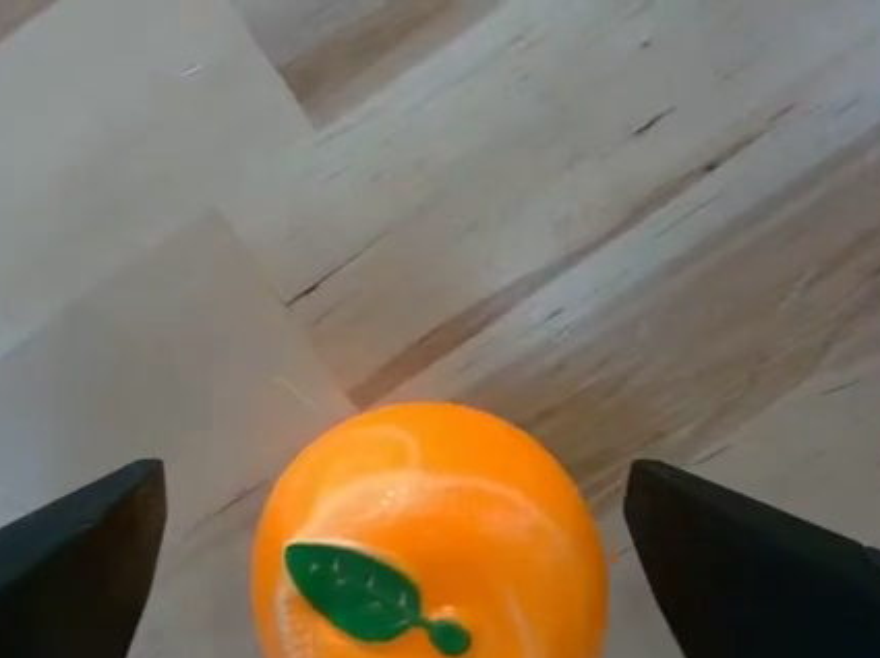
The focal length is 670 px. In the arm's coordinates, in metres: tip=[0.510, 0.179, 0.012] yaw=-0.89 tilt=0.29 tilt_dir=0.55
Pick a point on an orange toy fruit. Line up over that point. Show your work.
Orange toy fruit: pixel (429, 570)
Where the gripper would land: (413, 496)
Offset right in the picture ≈ -0.001 m
Offset up in the picture ≈ -0.002 m
Picture right, in the arm's axes = (cos(yaw), sin(yaw)) = (cos(-0.89), sin(-0.89)) = (0.629, -0.777)
Picture up, in the arm's axes = (-sin(yaw), cos(yaw)) = (0.777, 0.629)
Move = offset right * picture right + offset up * picture up = -0.001 * (0.629, -0.777) + (-0.002) * (0.777, 0.629) = (-0.002, 0.000) m
New position = tip + move = (0.510, 0.179) + (-0.002, 0.000) = (0.508, 0.179) m
Distance to move = sqrt((-0.002)^2 + 0.000^2) = 0.002 m
Lined up before the move (within 0.02 m)? 0.002 < 0.02, so yes
